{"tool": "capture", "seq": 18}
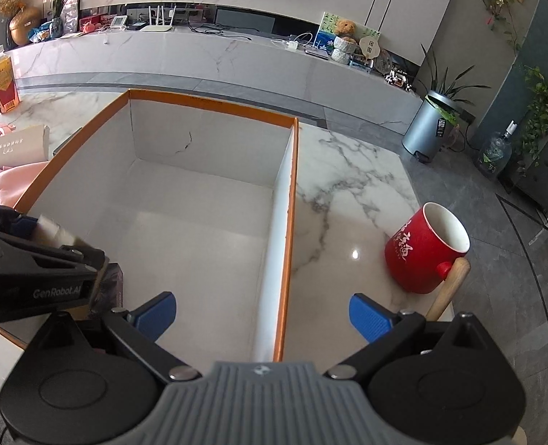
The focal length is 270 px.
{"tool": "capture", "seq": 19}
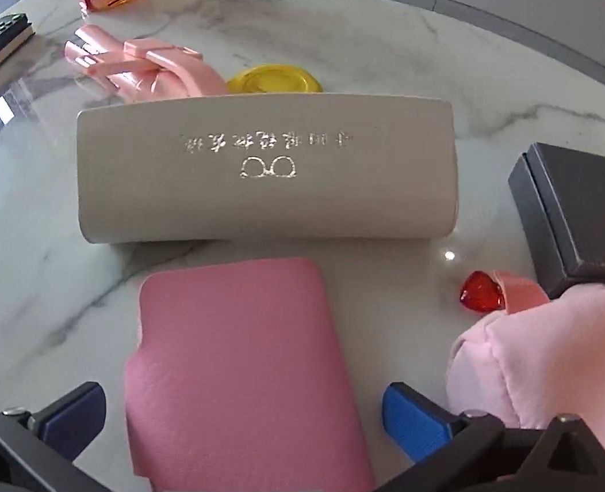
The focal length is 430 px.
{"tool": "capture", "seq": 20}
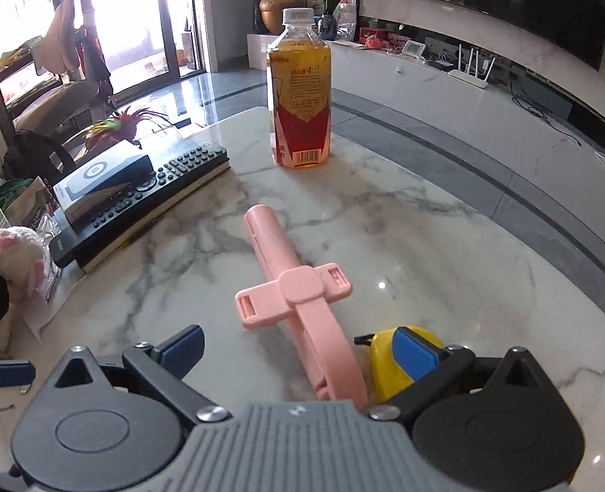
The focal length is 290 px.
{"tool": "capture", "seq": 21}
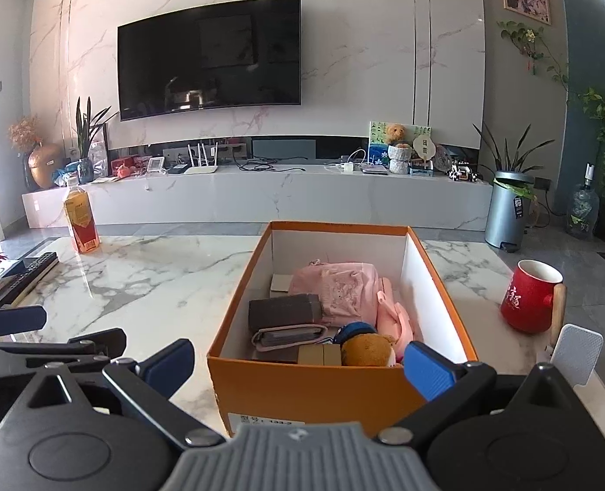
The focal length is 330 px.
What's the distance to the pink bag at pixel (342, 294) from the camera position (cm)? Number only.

42.7

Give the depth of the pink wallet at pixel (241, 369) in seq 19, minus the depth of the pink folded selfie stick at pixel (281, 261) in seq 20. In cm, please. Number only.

-8.7

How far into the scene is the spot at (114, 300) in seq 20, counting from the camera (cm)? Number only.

21.6

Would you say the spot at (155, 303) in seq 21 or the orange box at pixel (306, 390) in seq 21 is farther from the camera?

spot at (155, 303) in seq 21

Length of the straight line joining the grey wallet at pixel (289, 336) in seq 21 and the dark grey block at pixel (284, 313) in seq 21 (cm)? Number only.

2.9

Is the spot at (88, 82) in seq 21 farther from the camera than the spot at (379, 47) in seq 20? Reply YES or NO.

YES

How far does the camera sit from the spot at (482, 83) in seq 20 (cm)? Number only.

105.9

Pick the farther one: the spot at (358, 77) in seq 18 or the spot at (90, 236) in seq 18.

spot at (358, 77) in seq 18

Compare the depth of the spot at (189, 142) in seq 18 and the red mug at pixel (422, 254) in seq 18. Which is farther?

spot at (189, 142) in seq 18

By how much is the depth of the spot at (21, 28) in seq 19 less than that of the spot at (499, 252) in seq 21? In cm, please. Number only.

131.4

